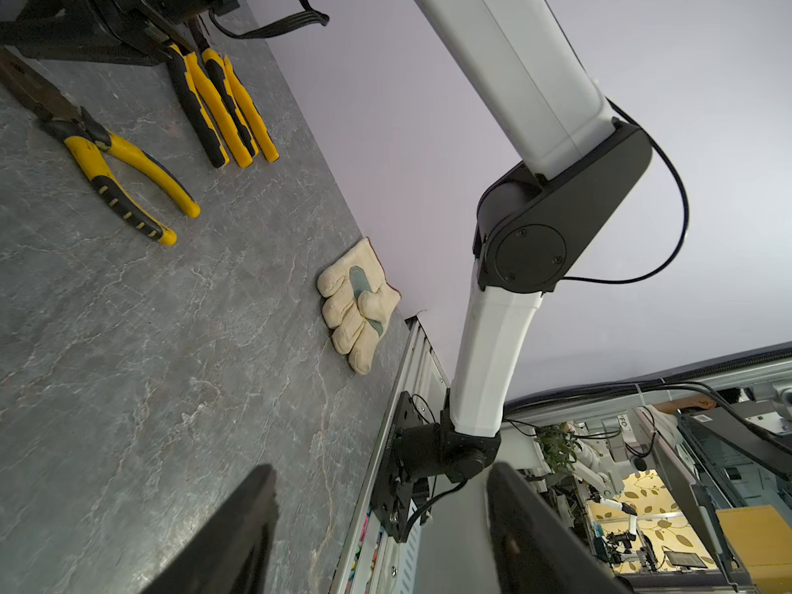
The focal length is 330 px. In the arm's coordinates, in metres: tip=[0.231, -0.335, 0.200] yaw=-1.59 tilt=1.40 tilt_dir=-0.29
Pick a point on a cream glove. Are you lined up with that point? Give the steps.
Cream glove: pixel (360, 304)
Going straight down, the gripper lands at: (68, 554)
Error right in the picture ≈ 0.206 m
Error up in the picture ≈ 0.311 m
Picture right, in the arm's axes = (cos(yaw), sin(yaw)) = (cos(-1.59), sin(-1.59)) = (-0.019, -1.000)
Picture up, in the arm's axes = (-sin(yaw), cos(yaw)) = (1.000, -0.019)
Move = error right × picture right + error up × picture up = 0.206 × (-0.019, -1.000) + 0.311 × (1.000, -0.019) = (0.307, -0.212) m
Goal = tip + move = (0.231, -0.335) + (0.307, -0.212) = (0.538, -0.547) m
Length of the move = √(0.307² + (-0.212)²) = 0.373 m
Lined up (within 0.02 m)? 0.373 ≥ 0.02, so no
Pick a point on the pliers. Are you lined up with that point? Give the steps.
Pliers: pixel (70, 122)
Going straight down, the gripper lands at: (68, 554)
Error right in the picture ≈ -0.131 m
Error up in the picture ≈ 0.207 m
Picture right, in the arm's axes = (cos(yaw), sin(yaw)) = (cos(-1.59), sin(-1.59)) = (-0.019, -1.000)
Picture up, in the arm's axes = (-sin(yaw), cos(yaw)) = (1.000, -0.019)
Move = error right × picture right + error up × picture up = -0.131 × (-0.019, -1.000) + 0.207 × (1.000, -0.019) = (0.209, 0.127) m
Goal = tip + move = (0.231, -0.335) + (0.209, 0.127) = (0.440, -0.208) m
Length of the move = √(0.209² + 0.127²) = 0.245 m
Lined up (within 0.02 m)? 0.245 ≥ 0.02, so no
